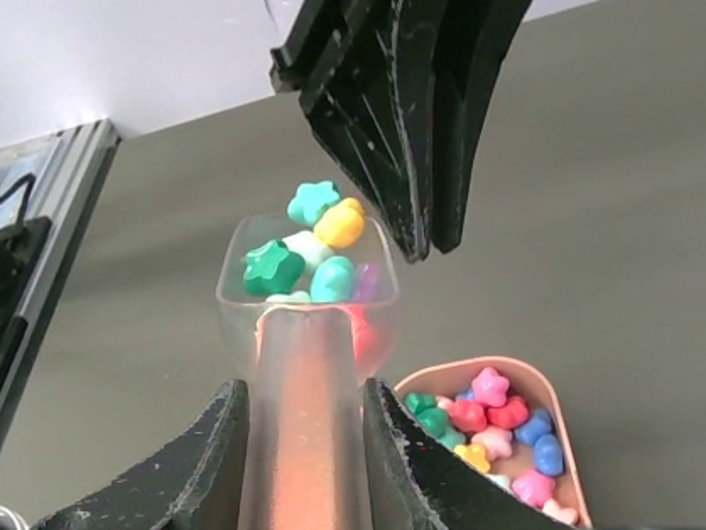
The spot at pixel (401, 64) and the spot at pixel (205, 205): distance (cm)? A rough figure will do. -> 47 cm
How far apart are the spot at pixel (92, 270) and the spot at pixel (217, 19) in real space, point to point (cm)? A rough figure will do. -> 36 cm
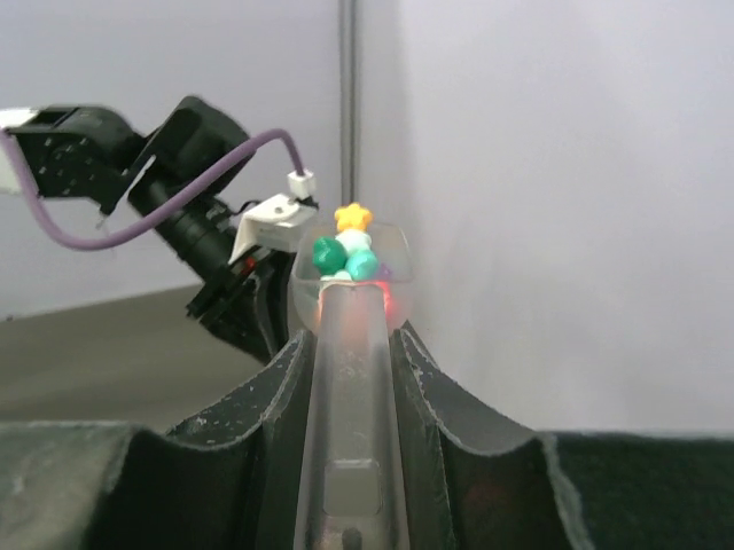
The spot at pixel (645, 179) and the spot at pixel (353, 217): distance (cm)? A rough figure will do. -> 21 cm
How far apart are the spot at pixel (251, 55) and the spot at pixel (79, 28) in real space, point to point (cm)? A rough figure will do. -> 24 cm
